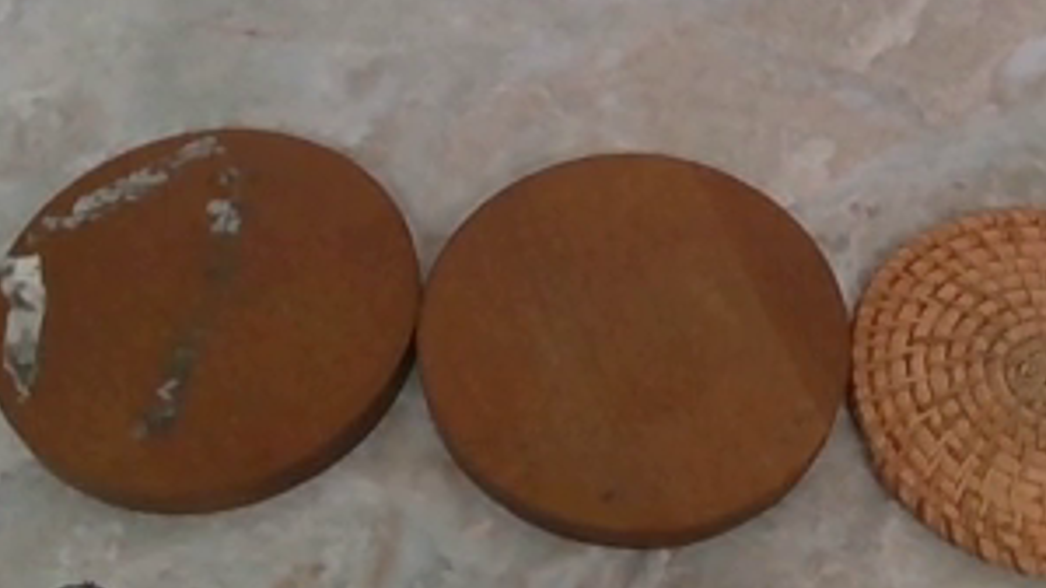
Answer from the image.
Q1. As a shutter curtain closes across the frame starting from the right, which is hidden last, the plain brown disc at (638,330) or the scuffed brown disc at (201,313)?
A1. The scuffed brown disc.

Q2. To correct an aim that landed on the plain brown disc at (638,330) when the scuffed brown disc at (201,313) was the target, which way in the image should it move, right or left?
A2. Left.

